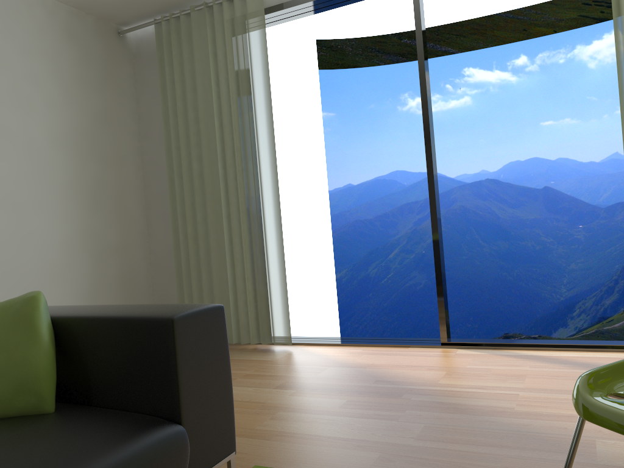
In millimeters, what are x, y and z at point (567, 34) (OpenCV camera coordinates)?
(4084, -3189, 8634)

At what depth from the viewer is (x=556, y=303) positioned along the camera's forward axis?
8.88 metres

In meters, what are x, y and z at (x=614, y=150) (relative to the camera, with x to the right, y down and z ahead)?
(4.68, -1.29, 8.36)

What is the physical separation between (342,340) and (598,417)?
9.27 feet

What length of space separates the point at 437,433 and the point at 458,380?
72 centimetres

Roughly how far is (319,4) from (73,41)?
184cm

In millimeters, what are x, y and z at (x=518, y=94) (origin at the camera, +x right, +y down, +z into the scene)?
(3443, -2318, 8994)

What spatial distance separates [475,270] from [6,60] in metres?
7.77

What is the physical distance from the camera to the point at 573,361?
9.60 ft

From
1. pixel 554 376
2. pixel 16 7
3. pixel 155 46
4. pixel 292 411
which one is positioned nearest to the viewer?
pixel 292 411

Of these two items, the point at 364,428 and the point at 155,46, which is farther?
the point at 155,46

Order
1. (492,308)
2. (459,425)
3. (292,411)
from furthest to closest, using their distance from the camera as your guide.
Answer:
(492,308) → (292,411) → (459,425)

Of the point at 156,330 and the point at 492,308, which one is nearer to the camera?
the point at 156,330

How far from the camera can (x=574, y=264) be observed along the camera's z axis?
8.73 m

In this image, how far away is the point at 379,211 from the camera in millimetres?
9705

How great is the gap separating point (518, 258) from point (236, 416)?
25.1 ft

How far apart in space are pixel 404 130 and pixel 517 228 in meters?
2.56

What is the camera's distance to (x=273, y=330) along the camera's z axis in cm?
389

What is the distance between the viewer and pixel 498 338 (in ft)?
30.4

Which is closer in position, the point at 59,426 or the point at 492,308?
the point at 59,426

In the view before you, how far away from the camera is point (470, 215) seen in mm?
9357

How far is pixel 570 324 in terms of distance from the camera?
880 centimetres

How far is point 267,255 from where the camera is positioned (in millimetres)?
3875
